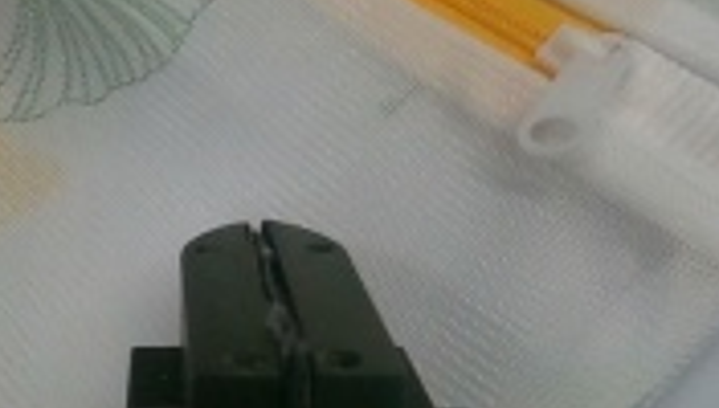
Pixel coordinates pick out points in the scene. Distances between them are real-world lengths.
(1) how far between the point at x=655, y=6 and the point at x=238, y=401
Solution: Measured in 3D, the distance from the point at x=655, y=6 to the point at x=238, y=401 is 8.7 cm.
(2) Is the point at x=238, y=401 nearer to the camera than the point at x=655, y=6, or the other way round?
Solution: Weighing the point at x=655, y=6 against the point at x=238, y=401 for camera distance, the nearer is the point at x=238, y=401.
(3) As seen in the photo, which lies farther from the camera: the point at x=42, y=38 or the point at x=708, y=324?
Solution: Comparing the point at x=708, y=324 and the point at x=42, y=38, the more distant object is the point at x=42, y=38.
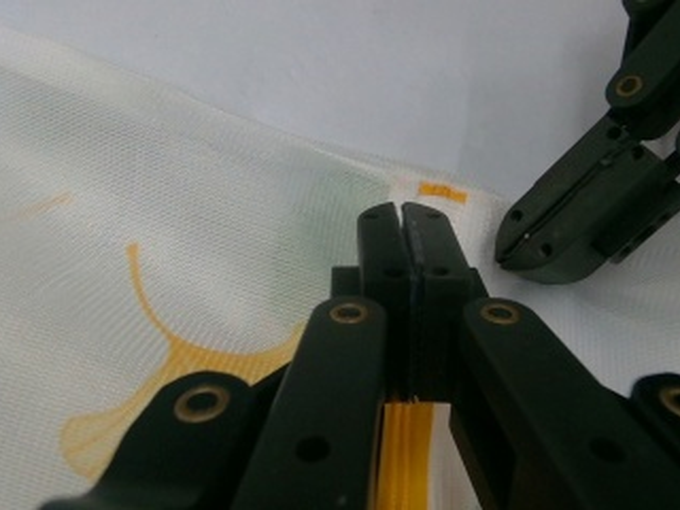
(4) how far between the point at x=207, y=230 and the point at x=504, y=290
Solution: Measured in 3D, the distance from the point at x=207, y=230 to the point at x=504, y=290 is 7.5 cm.
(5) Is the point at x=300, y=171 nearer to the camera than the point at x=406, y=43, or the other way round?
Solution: Weighing the point at x=406, y=43 against the point at x=300, y=171 for camera distance, the nearer is the point at x=300, y=171.
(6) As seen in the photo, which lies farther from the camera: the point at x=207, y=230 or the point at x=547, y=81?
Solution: Comparing the point at x=547, y=81 and the point at x=207, y=230, the more distant object is the point at x=547, y=81.
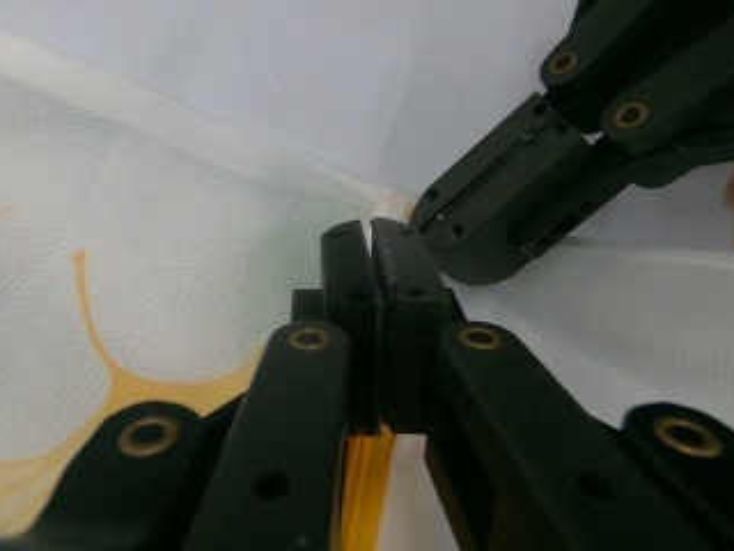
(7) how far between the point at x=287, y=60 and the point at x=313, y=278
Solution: Measured in 3D, the distance from the point at x=287, y=60 to the point at x=313, y=278 is 6.8 cm.
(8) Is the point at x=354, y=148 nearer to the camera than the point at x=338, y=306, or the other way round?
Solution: Weighing the point at x=338, y=306 against the point at x=354, y=148 for camera distance, the nearer is the point at x=338, y=306.
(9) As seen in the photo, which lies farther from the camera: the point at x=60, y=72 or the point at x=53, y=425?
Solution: Comparing the point at x=53, y=425 and the point at x=60, y=72, the more distant object is the point at x=60, y=72.
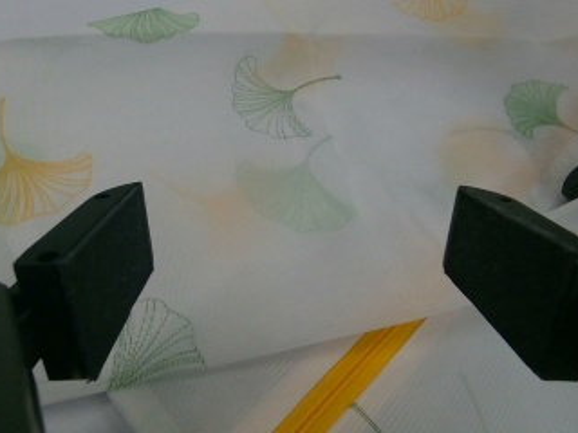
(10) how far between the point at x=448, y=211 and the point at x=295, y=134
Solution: Measured in 3D, the distance from the point at x=448, y=211 to the point at x=295, y=134 is 8.2 cm.
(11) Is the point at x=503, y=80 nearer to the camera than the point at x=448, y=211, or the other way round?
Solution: Weighing the point at x=448, y=211 against the point at x=503, y=80 for camera distance, the nearer is the point at x=448, y=211.
